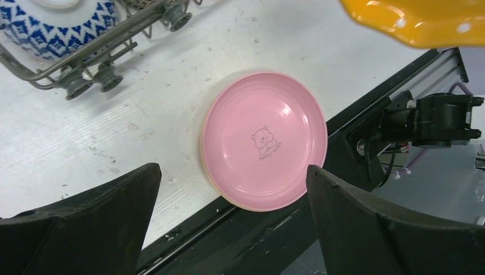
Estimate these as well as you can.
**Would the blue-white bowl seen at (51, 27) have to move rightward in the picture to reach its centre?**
yes

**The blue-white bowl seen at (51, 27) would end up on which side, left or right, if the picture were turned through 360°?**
left

